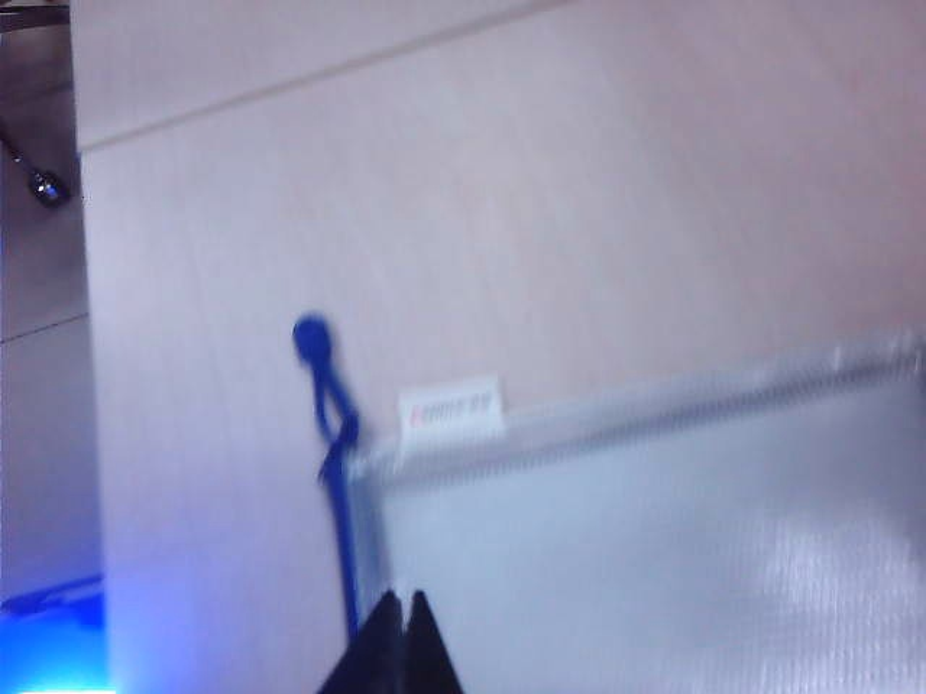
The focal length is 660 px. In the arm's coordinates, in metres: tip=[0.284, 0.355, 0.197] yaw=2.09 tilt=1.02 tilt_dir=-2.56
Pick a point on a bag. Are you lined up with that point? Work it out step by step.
Bag: at (651, 550)
Going straight down, the gripper lands at: (490, 646)
Error right in the image ≈ 0.058 m
Error up in the image ≈ 0.033 m
Image right, in the arm's axes = (cos(yaw), sin(yaw)) = (cos(2.09), sin(2.09)) = (-0.496, 0.868)
Image up, in the arm's axes = (-sin(yaw), cos(yaw)) = (-0.868, -0.496)
Move = error right × image right + error up × image up = 0.058 × (-0.496, 0.868) + 0.033 × (-0.868, -0.496) = (-0.057, 0.034) m
Target = tip + move = (0.284, 0.355) + (-0.057, 0.034) = (0.227, 0.389) m
Distance to move = √((-0.057)² + 0.034²) = 0.066 m
Lined up (within 0.02 m)? 0.066 ≥ 0.02, so no
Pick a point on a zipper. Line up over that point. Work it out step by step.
Zipper: at (347, 535)
Going straight down, the gripper lands at: (490, 646)
Error right in the image ≈ -0.057 m
Error up in the image ≈ 0.039 m
Image right, in the arm's axes = (cos(yaw), sin(yaw)) = (cos(2.09), sin(2.09)) = (-0.496, 0.868)
Image up, in the arm's axes = (-sin(yaw), cos(yaw)) = (-0.868, -0.496)
Move = error right × image right + error up × image up = -0.057 × (-0.496, 0.868) + 0.039 × (-0.868, -0.496) = (-0.006, -0.069) m
Target = tip + move = (0.284, 0.355) + (-0.006, -0.069) = (0.278, 0.286) m
Distance to move = √((-0.006)² + (-0.069)²) = 0.069 m
Lined up before the move (within 0.02 m)? 0.069 ≥ 0.02, so no
